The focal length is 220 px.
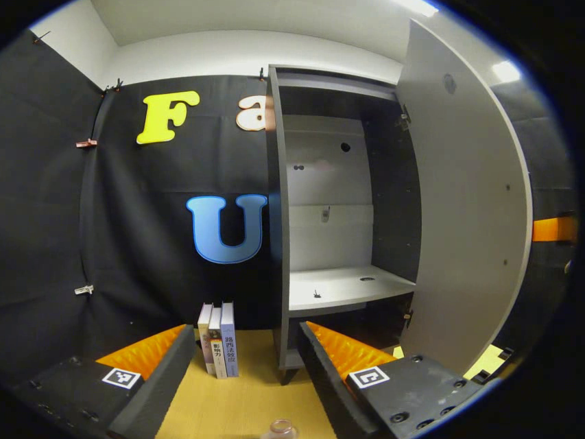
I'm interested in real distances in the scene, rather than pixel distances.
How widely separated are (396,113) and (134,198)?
3.298 ft

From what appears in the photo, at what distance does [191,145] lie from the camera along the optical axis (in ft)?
2.578

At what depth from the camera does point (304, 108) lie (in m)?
0.634

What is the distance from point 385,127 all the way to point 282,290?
623 millimetres

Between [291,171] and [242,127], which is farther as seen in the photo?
[242,127]

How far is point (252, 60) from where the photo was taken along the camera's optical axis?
885 mm

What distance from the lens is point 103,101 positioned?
62.5cm

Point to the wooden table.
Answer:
[233,405]

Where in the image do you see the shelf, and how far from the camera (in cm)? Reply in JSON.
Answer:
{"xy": [343, 289], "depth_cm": 52.2}

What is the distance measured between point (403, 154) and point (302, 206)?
36.7cm

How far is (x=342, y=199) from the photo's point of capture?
736 mm

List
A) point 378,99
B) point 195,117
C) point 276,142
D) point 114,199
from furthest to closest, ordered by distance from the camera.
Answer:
point 195,117, point 114,199, point 378,99, point 276,142

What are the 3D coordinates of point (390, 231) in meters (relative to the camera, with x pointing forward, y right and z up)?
(0.645, 0.313, -0.041)

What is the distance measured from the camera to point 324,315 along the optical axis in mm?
715

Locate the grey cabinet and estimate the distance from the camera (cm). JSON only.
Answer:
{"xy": [281, 247], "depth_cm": 42.5}

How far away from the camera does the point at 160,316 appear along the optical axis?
749 mm

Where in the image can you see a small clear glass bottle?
(280,435)

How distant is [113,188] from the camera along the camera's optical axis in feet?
2.216

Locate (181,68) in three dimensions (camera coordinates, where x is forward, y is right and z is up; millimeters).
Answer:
(771, -513, 913)

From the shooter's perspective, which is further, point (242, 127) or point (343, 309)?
point (242, 127)

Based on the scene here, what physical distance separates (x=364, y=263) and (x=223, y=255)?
0.536 m
